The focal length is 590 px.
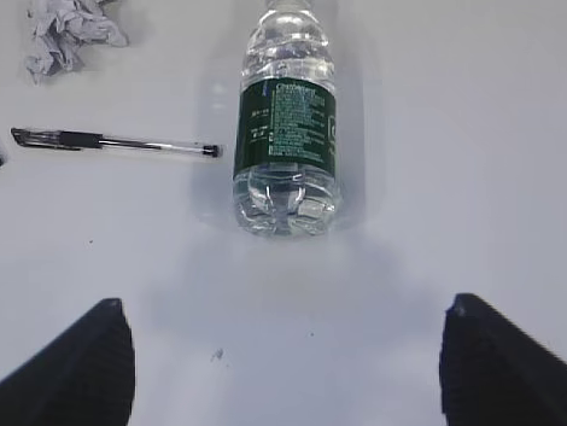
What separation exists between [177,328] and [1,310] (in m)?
0.120

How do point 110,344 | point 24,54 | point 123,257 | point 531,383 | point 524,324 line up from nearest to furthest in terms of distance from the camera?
point 531,383 → point 110,344 → point 524,324 → point 123,257 → point 24,54

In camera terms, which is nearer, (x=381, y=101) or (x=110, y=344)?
(x=110, y=344)

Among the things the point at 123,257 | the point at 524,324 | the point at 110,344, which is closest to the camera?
the point at 110,344

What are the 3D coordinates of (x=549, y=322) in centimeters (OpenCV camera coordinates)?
(14.8, 6.1, 33.2)

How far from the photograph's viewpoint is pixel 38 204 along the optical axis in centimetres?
40.9

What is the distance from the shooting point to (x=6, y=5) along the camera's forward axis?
47.0 cm

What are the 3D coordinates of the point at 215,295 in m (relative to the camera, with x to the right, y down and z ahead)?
(-0.042, 0.051, 0.369)

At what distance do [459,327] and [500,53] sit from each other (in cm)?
32.7

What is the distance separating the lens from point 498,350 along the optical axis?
0.093 metres

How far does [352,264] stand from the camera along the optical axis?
0.360 metres

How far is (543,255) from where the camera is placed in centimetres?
34.4

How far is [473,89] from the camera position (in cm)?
38.2

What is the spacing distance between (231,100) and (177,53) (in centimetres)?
5.9

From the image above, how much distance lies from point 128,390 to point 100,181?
309 mm

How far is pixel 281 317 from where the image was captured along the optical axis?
0.357m

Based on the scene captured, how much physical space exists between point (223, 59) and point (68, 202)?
146 millimetres

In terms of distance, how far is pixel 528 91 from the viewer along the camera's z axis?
37.6 centimetres

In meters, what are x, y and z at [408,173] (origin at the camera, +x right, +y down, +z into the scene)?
(0.079, -0.025, 0.372)

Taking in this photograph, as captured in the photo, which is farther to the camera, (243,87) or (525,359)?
(243,87)

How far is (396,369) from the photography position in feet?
1.109

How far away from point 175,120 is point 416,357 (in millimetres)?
223
